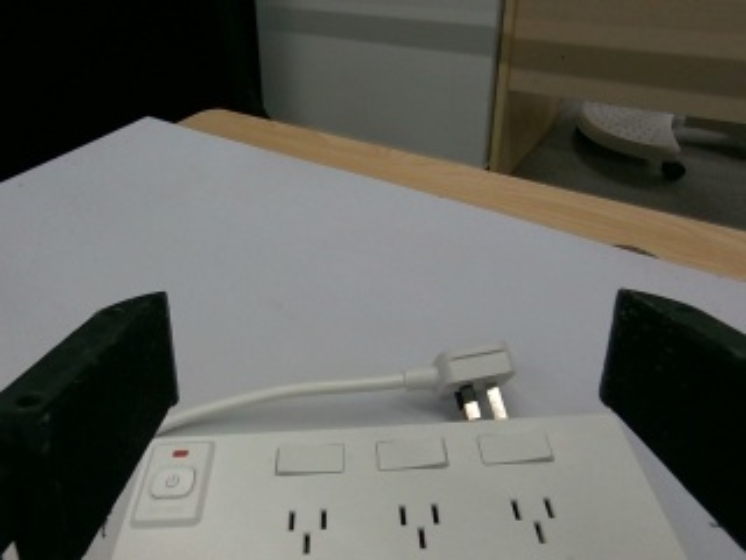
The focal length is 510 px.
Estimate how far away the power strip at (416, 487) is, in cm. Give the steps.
Actual size ≈ 20.8 cm
Edges: (136, 487), (649, 487)
Size in the image = 649 - 136 = 513 px
Distance = focal length · actual size / size in the image = 510 · 20.8 / 513 = 20.7 cm
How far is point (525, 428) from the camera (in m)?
0.222
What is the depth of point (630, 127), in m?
1.640
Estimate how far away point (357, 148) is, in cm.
55.5
